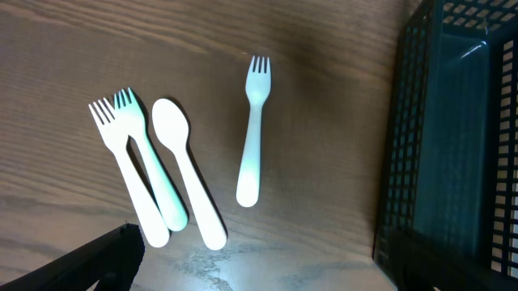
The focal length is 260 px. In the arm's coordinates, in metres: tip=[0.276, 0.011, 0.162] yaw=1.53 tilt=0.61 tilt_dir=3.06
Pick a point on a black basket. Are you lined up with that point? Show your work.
Black basket: at (448, 198)
Spot straight below the gripper: (254, 206)
Offset right in the image ≈ 0.200 m
Offset up in the image ≈ 0.010 m
Image right, in the arm's axes = (cos(yaw), sin(yaw)) = (cos(1.53), sin(1.53)) = (0.041, 0.999)
Image up, in the arm's axes = (-sin(yaw), cos(yaw)) = (-0.999, 0.041)
Move = offset right × image right + offset up × image up = 0.200 × (0.041, 0.999) + 0.010 × (-0.999, 0.041) = (-0.002, 0.200) m
Target = tip + move = (0.276, 0.011) + (-0.002, 0.200) = (0.274, 0.211) m
Distance to move = √((-0.002)² + 0.200²) = 0.200 m
Lined up (within 0.02 m)? 0.200 ≥ 0.02, so no
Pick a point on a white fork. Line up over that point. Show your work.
White fork: at (114, 136)
Spot straight below the gripper: (254, 206)
Offset right in the image ≈ -0.144 m
Offset up in the image ≈ 0.069 m
Image right, in the arm's axes = (cos(yaw), sin(yaw)) = (cos(1.53), sin(1.53)) = (0.041, 0.999)
Image up, in the arm's axes = (-sin(yaw), cos(yaw)) = (-0.999, 0.041)
Move = offset right × image right + offset up × image up = -0.144 × (0.041, 0.999) + 0.069 × (-0.999, 0.041) = (-0.075, -0.141) m
Target = tip + move = (0.276, 0.011) + (-0.075, -0.141) = (0.201, -0.130) m
Distance to move = √((-0.075)² + (-0.141)²) = 0.160 m
Lined up already (within 0.02 m)? 0.160 ≥ 0.02, so no
